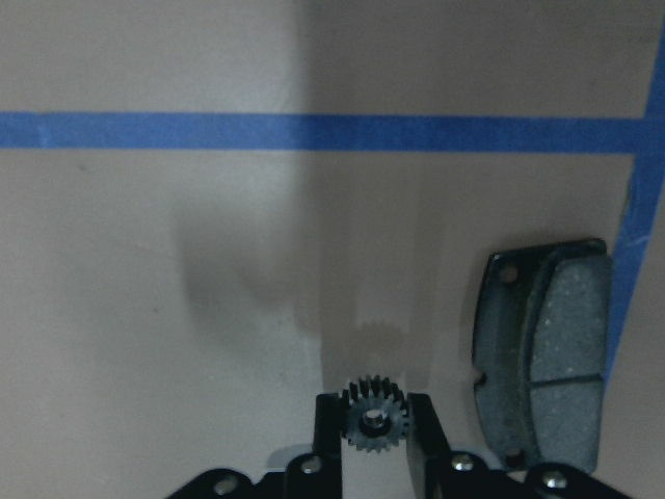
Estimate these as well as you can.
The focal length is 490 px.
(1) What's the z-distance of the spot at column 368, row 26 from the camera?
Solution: Somewhere near 13.8 centimeters.
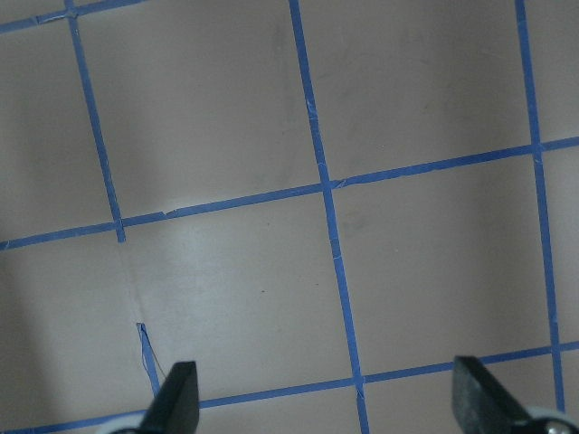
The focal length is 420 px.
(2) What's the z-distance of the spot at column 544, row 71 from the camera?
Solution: Somewhere near 45.7 centimeters.
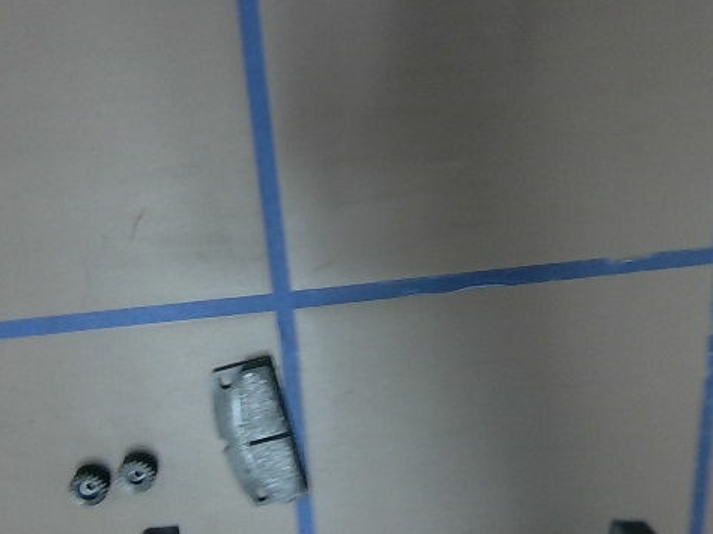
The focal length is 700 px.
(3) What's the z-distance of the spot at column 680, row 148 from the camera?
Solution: Somewhere near 38.1 centimeters.
